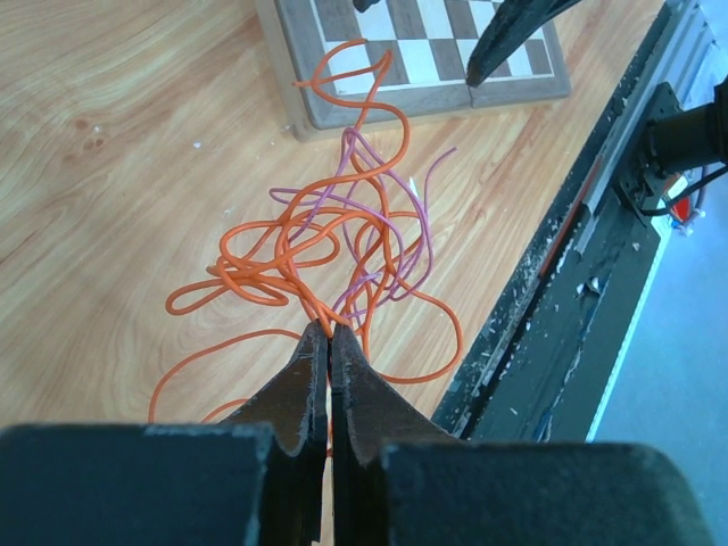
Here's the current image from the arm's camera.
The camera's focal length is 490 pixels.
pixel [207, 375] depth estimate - 25.8 cm
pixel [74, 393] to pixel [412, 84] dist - 27.5 cm
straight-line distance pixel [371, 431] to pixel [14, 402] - 20.6 cm
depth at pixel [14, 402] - 20.6 cm
